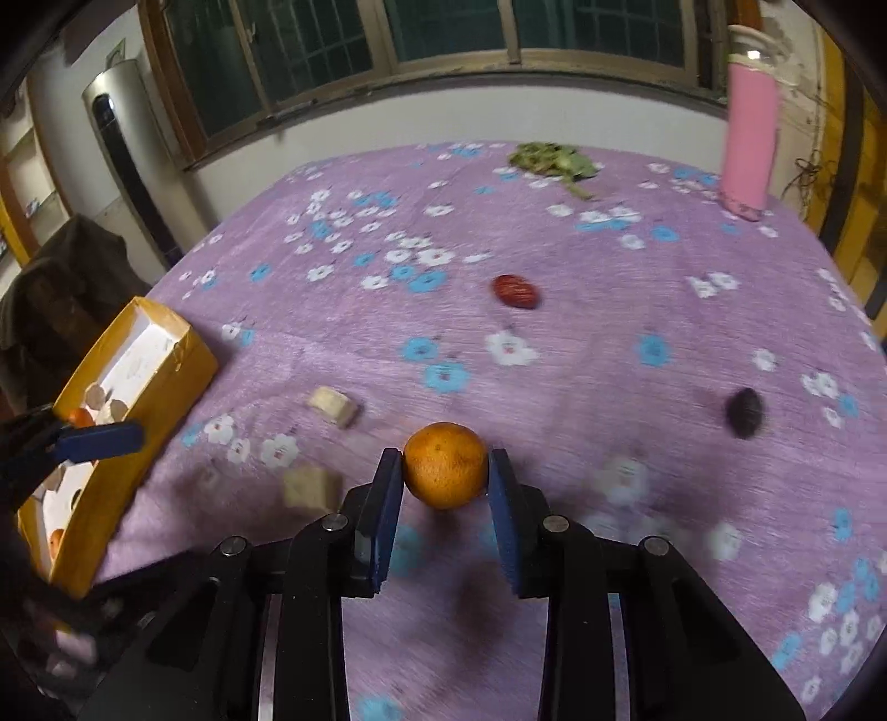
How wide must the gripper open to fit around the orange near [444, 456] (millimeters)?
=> Best guess: 27 mm.
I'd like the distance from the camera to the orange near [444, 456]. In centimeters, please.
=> It's about 10.5 cm away.
